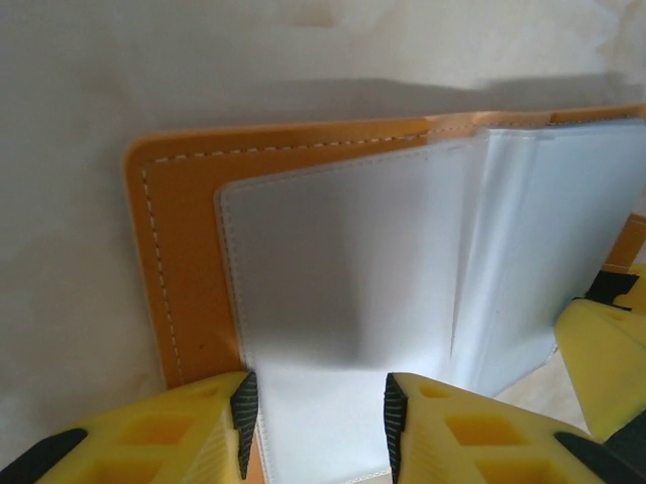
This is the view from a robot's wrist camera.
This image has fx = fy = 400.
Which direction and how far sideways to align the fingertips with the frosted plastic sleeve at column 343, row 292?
Right: 0.5 cm.
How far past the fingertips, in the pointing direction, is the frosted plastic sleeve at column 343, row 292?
0.6 cm.
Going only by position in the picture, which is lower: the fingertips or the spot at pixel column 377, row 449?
The spot at pixel column 377, row 449.
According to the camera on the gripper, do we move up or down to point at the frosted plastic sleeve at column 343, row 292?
Up.
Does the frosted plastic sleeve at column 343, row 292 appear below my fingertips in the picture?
No.
